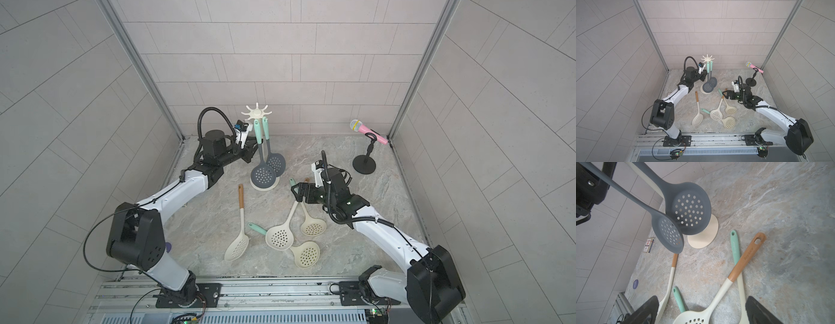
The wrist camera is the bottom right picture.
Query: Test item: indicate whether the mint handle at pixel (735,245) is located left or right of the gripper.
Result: right
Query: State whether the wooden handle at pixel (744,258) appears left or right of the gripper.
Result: right
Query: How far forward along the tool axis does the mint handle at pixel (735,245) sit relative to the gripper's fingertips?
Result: around 0.173 meters
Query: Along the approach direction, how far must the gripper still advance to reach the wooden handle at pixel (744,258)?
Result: around 0.120 meters
